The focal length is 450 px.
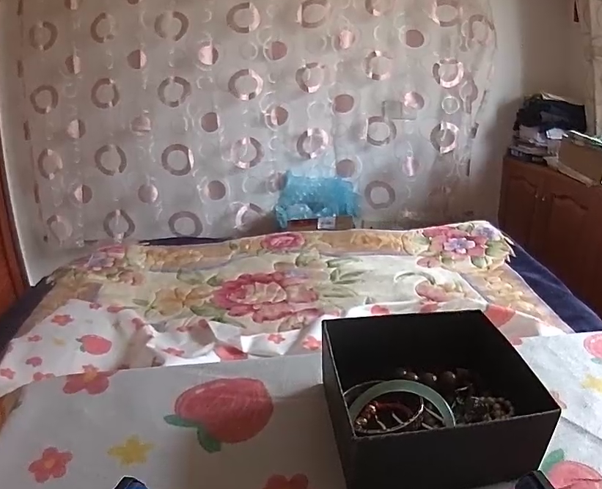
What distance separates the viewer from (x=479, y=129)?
2.136 metres

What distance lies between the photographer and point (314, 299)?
1.117m

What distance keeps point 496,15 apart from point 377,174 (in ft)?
3.520

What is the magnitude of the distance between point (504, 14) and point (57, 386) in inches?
95.59

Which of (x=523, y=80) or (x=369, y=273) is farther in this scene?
(x=523, y=80)

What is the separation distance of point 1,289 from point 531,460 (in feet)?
4.174

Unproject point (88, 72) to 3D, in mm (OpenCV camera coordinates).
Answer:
(-979, -855, 1845)

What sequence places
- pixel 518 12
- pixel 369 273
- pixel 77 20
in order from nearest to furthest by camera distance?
pixel 369 273 → pixel 77 20 → pixel 518 12

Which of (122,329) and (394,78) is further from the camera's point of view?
(394,78)

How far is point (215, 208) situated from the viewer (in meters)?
2.140

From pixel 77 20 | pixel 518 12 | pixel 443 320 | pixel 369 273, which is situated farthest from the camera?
pixel 518 12

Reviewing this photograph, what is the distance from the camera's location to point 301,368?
367 mm

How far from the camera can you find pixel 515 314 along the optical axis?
0.811 metres

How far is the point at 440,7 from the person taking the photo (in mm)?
1915

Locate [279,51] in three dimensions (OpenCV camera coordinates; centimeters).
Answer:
(-11.1, -89.9, 195.2)

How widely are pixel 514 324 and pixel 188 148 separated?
166.5cm

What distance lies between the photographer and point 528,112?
80.03 inches

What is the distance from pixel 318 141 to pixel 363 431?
1.959 metres

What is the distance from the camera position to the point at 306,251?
138.7 centimetres

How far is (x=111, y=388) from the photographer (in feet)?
1.136

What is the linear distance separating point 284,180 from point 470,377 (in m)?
1.920

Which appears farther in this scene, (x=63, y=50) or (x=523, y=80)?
(x=523, y=80)

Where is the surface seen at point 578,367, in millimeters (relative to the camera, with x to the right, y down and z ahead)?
(255, 101, 346)
